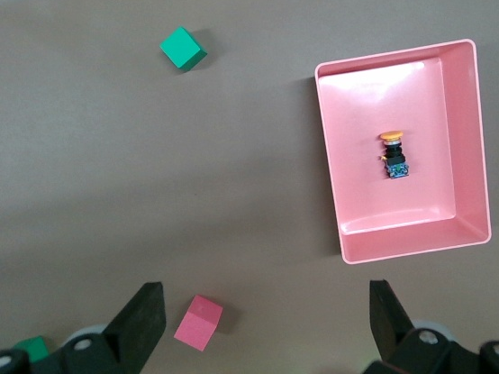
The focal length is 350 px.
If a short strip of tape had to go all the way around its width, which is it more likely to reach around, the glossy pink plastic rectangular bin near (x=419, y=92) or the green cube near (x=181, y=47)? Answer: The green cube.
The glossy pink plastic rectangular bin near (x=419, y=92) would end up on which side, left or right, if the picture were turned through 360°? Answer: Right.
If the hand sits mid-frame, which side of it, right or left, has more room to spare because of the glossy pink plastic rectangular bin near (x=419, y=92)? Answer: Left.
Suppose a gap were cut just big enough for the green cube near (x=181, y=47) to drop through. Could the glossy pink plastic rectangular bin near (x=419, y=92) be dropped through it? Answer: No.
